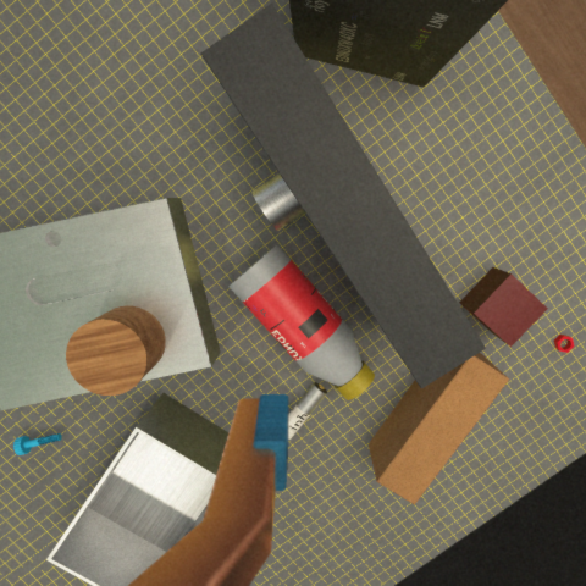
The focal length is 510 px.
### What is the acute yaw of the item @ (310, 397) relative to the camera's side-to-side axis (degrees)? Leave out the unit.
53

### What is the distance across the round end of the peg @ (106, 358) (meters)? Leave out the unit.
0.051

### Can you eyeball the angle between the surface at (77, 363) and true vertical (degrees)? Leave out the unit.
90

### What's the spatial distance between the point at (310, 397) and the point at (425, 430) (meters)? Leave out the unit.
0.095

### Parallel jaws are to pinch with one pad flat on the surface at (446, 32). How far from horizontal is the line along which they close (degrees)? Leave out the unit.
0

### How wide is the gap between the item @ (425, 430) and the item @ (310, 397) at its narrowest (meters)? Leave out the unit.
0.056

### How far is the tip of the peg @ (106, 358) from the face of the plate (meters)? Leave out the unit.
0.042

